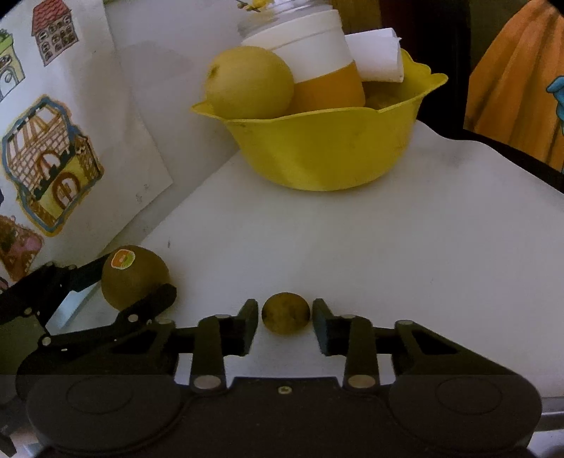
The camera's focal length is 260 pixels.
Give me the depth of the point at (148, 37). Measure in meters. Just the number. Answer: 0.163
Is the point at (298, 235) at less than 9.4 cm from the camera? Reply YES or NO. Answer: NO
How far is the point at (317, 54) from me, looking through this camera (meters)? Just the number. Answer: 0.148
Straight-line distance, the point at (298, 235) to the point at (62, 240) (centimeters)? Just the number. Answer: 21.3
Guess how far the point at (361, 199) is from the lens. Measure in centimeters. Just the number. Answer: 22.4
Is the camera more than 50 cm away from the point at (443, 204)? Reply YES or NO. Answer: NO
